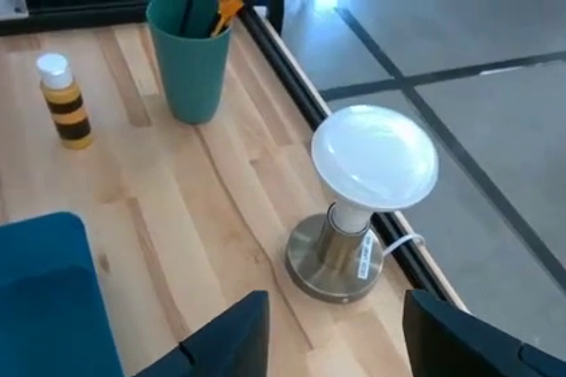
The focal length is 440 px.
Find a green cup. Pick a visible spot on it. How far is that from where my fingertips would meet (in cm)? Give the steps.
Where the fingertips would meet: at (346, 312), depth ≈ 10.9 cm
Green cup: at (189, 51), depth ≈ 43.1 cm
Forward = object depth − fingertip depth = 43.1 − 10.9 = 32.2 cm
Right of the fingertips ≈ -12.4 cm
Down from the fingertips ≈ -20.3 cm
Distance = √(forward² + right² + down²) = √(32.2² + (-12.4)² + (-20.3)²) = 40.0 cm
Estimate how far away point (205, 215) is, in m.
0.46
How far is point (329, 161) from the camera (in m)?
0.30
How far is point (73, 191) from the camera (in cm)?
44.6
